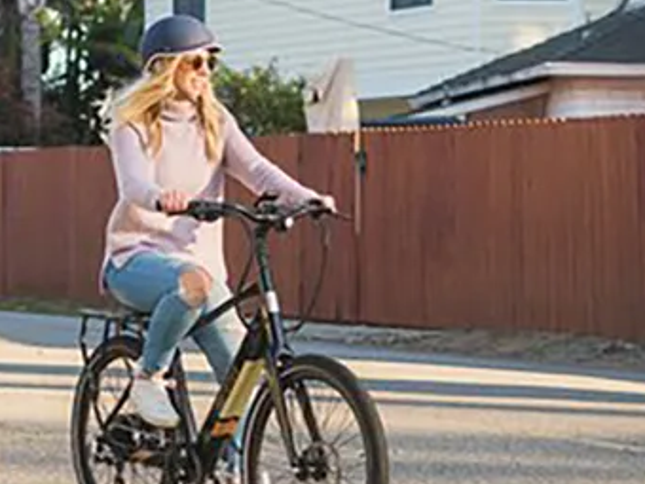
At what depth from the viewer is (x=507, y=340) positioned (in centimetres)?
2232

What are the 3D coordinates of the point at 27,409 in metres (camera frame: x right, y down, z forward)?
(-1.64, 0.93, 13.83)

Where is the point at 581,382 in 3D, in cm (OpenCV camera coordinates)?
(173, 94, 1674)

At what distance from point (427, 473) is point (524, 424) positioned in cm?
241

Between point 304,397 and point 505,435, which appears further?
point 505,435

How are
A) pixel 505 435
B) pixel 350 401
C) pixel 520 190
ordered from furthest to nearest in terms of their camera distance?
pixel 520 190 → pixel 505 435 → pixel 350 401

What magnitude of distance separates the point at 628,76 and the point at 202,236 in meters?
23.9

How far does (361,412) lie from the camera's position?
760 cm

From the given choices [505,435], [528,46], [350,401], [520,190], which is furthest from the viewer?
[528,46]

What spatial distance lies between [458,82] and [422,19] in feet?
12.5

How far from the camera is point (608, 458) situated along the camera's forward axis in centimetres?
1143

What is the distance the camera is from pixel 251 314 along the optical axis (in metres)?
8.65

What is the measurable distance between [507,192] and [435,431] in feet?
34.2

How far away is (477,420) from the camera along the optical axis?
43.8 feet

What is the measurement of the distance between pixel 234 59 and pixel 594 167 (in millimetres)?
22277

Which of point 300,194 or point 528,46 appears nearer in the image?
point 300,194

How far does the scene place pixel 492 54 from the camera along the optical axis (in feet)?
124

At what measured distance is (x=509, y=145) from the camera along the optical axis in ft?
74.7

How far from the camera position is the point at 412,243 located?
79.7 ft

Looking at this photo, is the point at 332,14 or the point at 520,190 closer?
the point at 520,190

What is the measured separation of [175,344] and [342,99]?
71.4 ft

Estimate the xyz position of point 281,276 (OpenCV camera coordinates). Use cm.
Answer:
(-44, 36, 2670)

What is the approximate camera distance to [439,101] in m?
35.7
